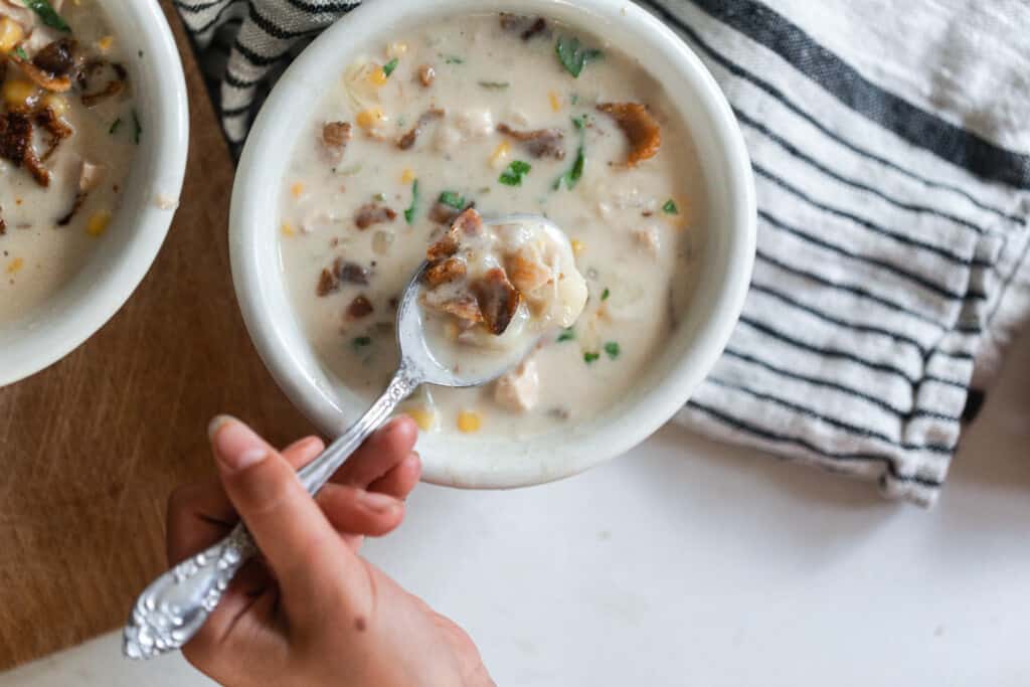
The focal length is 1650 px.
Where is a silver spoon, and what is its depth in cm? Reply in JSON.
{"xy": [223, 558], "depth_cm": 43.4}
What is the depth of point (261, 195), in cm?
48.4
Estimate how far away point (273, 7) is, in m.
0.51
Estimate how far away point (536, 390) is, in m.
0.49
